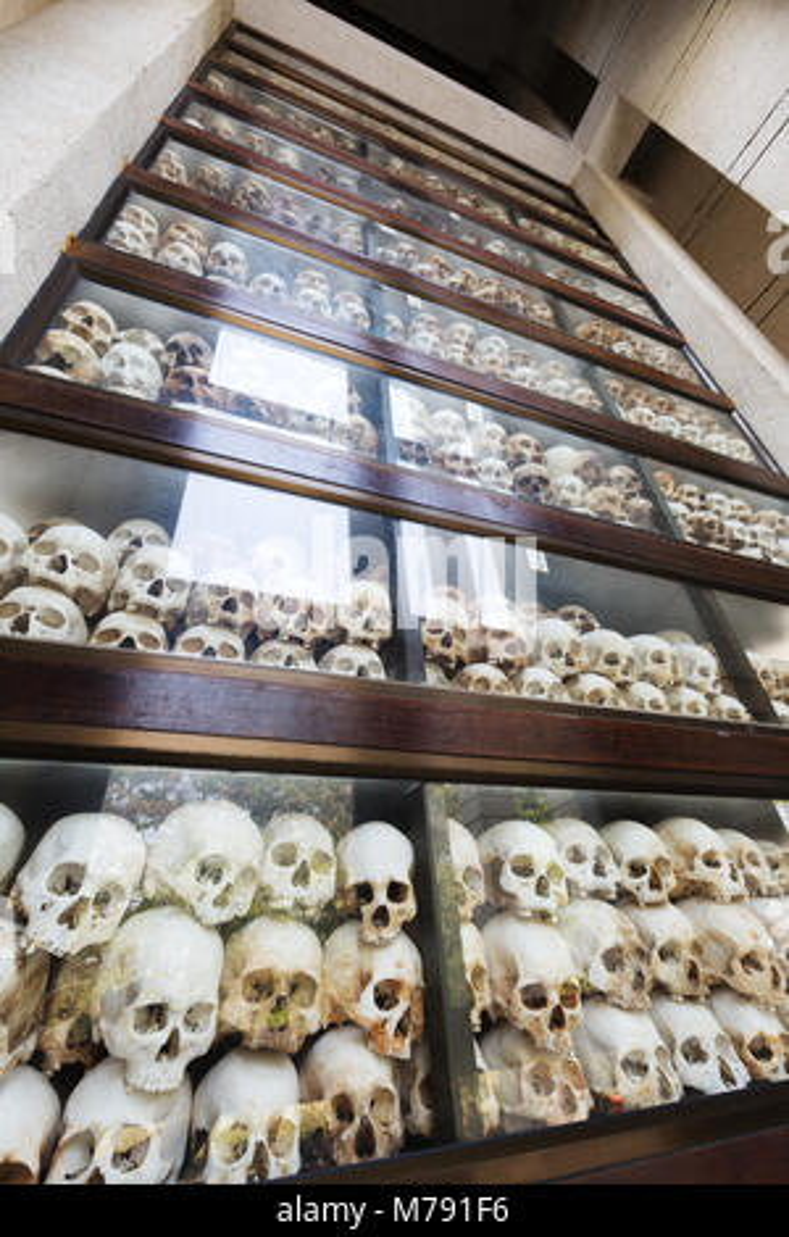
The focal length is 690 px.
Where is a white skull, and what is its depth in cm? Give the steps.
Location: (159, 996)
Opposite edges: (148, 1090), (169, 906)
Apparent span = √((169 - 148)² + (1090 - 906)²) = 185 px
Real span ≈ 16.0 cm
Depth = focal length · real span / apparent span = 690 · 16.0 / 185 = 59.7 cm
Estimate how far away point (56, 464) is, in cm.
84.9
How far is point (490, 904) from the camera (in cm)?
76.6
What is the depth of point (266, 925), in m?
0.672
